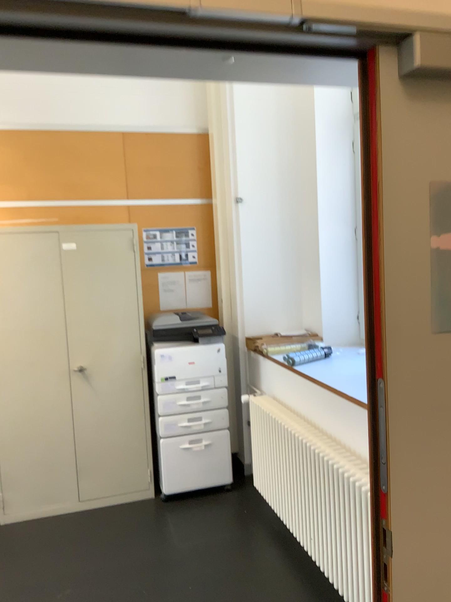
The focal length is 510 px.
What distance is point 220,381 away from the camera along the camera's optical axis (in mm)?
3479

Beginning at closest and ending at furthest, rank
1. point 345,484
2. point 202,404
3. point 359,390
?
point 345,484
point 359,390
point 202,404

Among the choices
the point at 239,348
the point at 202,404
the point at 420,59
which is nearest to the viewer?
the point at 420,59

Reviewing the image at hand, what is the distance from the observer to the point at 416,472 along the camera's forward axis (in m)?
1.02

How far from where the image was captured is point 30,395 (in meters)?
3.26

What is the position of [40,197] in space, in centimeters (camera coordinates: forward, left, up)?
(369, 135, 71)

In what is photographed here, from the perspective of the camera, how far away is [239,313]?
378cm

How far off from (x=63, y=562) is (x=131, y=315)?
1.49 metres

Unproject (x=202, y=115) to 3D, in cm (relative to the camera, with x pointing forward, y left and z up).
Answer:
(396, 18, 140)

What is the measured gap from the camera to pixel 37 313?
324cm

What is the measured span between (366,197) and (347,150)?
9.10 feet

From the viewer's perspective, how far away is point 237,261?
148 inches

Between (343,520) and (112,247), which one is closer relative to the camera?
(343,520)

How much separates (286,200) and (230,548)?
236cm

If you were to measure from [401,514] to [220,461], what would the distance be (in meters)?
2.63

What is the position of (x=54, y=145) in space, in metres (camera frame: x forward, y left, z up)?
(3.69, 1.24, 1.08)

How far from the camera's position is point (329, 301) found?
3590mm

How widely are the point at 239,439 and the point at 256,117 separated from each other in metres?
2.31

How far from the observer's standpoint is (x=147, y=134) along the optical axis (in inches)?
153

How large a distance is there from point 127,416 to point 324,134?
2400 mm

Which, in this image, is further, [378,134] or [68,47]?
[378,134]

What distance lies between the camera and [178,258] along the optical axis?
157 inches

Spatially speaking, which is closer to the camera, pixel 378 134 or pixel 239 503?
pixel 378 134
